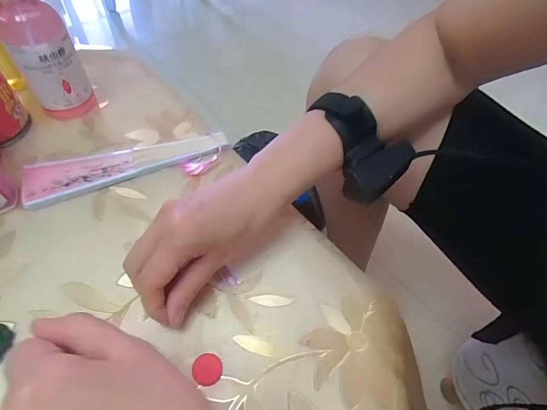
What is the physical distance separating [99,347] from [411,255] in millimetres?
756

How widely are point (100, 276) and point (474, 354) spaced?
52.7 cm

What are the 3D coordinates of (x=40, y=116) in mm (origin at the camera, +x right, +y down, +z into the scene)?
(-274, -104, 430)

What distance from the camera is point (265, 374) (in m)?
0.28

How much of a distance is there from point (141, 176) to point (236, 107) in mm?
806

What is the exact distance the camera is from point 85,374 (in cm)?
15.5

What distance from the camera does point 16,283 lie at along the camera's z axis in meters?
0.32

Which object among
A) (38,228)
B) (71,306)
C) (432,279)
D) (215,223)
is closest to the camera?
(215,223)

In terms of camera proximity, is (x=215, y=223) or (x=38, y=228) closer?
(x=215, y=223)

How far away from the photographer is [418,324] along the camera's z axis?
806 mm

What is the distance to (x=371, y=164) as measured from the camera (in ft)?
1.07

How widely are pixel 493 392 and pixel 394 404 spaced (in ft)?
1.16

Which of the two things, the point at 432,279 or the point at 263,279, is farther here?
the point at 432,279

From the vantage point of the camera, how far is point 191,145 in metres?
0.40

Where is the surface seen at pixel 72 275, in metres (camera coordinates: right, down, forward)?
(-0.176, 0.061, 0.321)

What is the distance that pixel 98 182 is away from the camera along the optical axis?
0.37 metres

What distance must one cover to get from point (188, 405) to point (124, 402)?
0.03 m

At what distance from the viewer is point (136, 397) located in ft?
0.51

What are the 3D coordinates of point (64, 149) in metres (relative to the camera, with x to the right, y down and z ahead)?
(-0.228, -0.060, 0.400)

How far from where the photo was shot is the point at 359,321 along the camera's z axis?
305mm

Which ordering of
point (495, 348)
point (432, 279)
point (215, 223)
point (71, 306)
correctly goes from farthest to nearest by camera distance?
point (432, 279), point (495, 348), point (71, 306), point (215, 223)

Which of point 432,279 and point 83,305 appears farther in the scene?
point 432,279

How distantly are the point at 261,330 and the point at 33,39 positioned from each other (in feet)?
1.14
